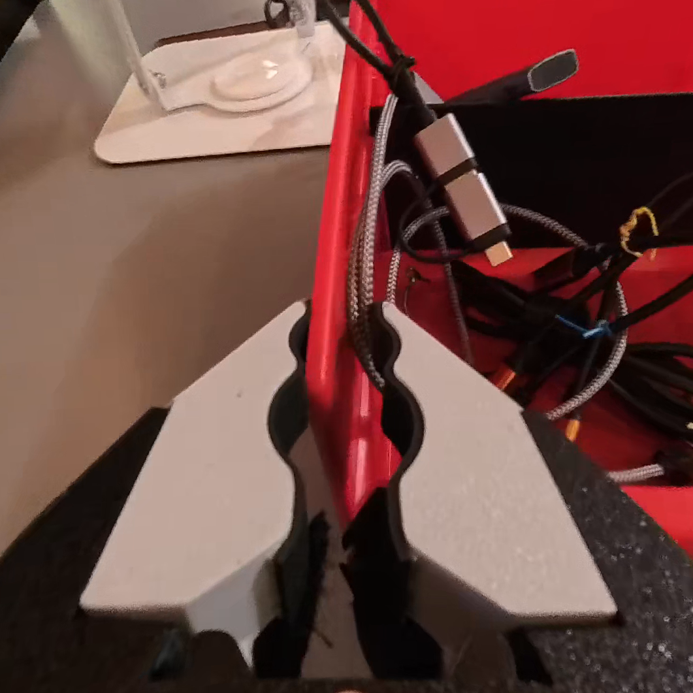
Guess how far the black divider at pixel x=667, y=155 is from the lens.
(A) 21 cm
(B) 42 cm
A
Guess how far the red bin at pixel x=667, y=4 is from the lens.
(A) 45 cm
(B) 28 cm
B
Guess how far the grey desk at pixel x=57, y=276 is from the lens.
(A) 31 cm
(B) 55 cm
A
